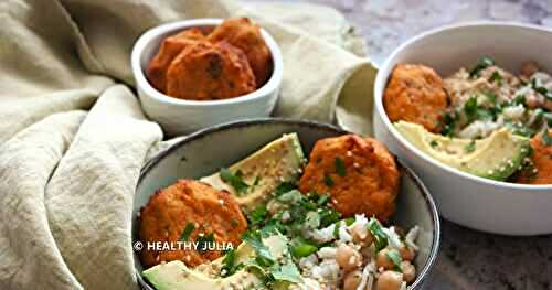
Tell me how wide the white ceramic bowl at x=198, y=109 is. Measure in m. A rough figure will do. Approximately 0.10 m.
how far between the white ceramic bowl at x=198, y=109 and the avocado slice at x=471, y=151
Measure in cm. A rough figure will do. That's roughly 18 cm.
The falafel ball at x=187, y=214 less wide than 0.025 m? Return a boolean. false
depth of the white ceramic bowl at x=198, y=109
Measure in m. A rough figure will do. It's about 0.79 m away.
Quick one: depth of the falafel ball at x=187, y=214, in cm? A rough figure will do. The camera is 72 cm from the falafel ball at x=187, y=214.
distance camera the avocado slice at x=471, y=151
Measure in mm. It's roughly 765 mm from the lens.
